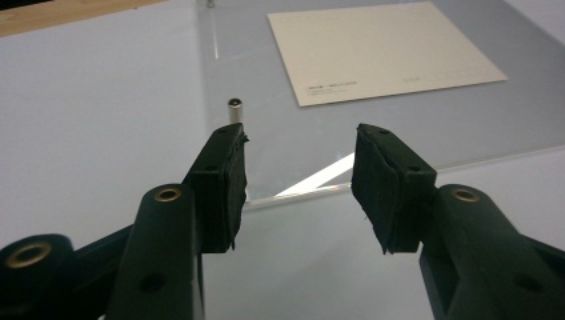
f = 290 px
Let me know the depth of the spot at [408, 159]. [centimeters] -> 8.3 cm
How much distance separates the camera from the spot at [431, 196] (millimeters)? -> 79 mm
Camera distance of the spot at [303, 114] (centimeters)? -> 21.7 cm
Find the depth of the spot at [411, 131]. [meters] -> 0.210 m
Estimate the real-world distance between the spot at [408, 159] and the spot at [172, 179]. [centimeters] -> 14.2 cm
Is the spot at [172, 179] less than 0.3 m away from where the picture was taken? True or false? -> true
